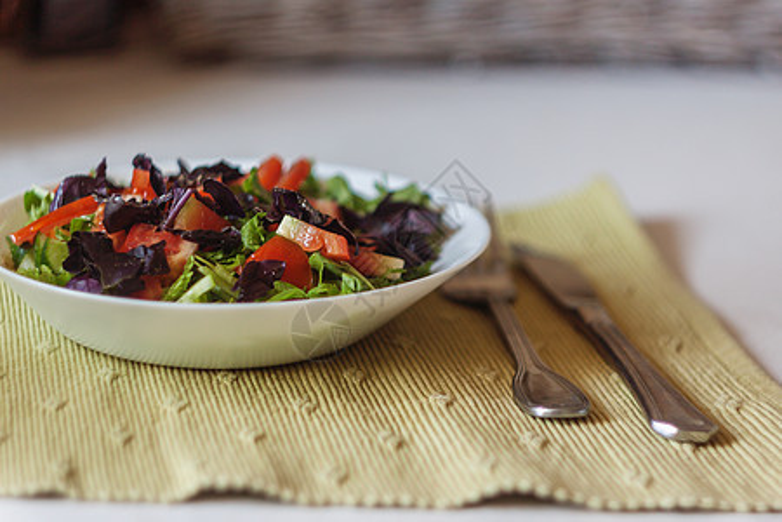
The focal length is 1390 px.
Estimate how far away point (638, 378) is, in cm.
63.4
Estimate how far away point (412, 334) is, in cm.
67.9
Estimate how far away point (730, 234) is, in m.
0.867
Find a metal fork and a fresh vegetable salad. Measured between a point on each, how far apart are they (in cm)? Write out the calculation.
Metal fork: at (529, 364), depth ≈ 64.1 cm
Fresh vegetable salad: at (223, 235), depth ≈ 62.0 cm
Difference across the image ≈ 15.1 cm
Depth difference = 64.1 - 62.0 = 2.1 cm
Straight-line distance = √(difference across the image² + depth difference²) = √(15.1² + 2.1²) = 15.2 cm
